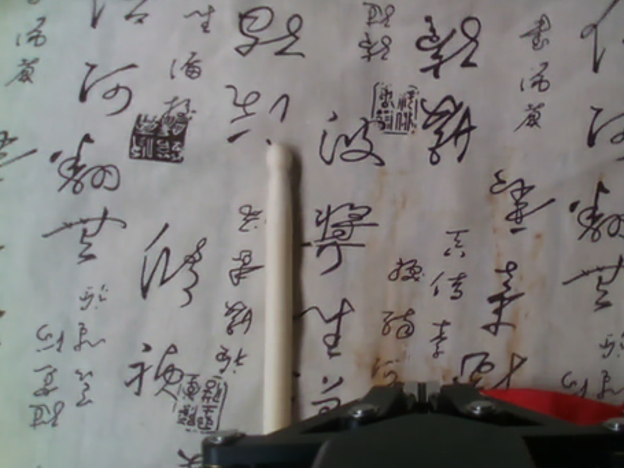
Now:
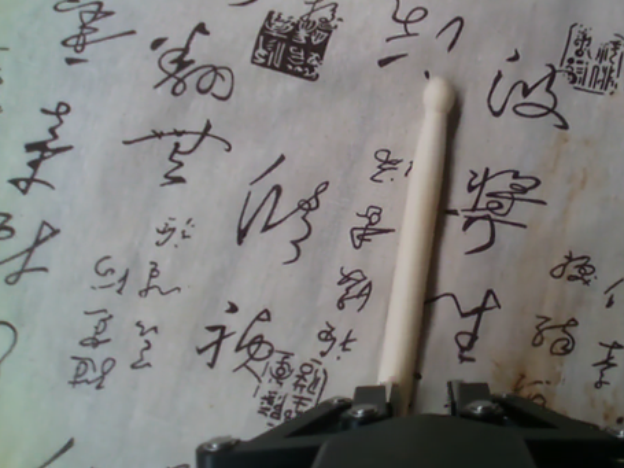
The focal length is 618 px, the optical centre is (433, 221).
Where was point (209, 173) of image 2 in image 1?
[112, 247]
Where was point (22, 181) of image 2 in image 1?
out of view
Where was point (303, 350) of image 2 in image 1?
[206, 370]
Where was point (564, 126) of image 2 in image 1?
[381, 163]
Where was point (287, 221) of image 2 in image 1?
[178, 274]
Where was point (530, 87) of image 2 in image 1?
[350, 138]
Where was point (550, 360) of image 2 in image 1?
[397, 343]
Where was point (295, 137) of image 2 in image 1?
[174, 208]
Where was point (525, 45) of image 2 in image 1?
[341, 107]
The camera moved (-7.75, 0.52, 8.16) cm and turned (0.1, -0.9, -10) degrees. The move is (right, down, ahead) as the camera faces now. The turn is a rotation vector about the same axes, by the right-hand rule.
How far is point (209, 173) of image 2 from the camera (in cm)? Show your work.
Same point in image 1: (112, 247)
Lens distortion: small
Without the rotation = (112, 247) rotated by (-0.1, 0.9, 10) degrees = (124, 193)
Shift in x = 124 - 209 = -85 px
Pixels from centre = 124 - 433 = -309 px
Depth = (focal length * move right - pixels from centre * move ahead) / shift = (618 * (-7.75) - (-309) * 8.16) / (-85) = (-4789.5 - (-2521.44)) / (-85) = -2268.06 / (-85) = 26.7 cm
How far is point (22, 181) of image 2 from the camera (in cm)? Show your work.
Same point in image 1: out of view, so can't triangulate
Depth by eye: about 27.3 cm
